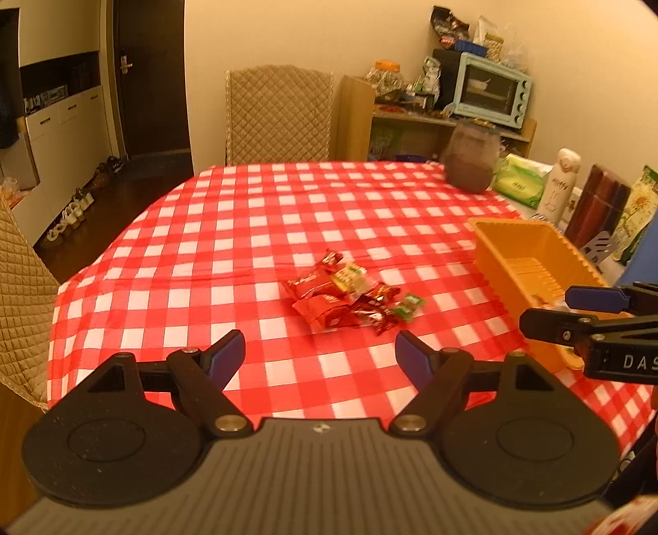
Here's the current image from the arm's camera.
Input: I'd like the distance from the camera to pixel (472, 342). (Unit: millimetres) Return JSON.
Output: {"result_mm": 323}
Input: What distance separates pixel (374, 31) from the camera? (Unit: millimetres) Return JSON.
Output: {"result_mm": 1129}
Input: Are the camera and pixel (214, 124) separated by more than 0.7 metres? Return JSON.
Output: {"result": true}
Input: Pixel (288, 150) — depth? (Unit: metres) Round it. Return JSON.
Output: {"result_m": 1.21}
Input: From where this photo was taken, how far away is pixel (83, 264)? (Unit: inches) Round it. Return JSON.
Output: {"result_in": 57}
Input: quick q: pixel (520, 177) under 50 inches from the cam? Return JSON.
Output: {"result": true}
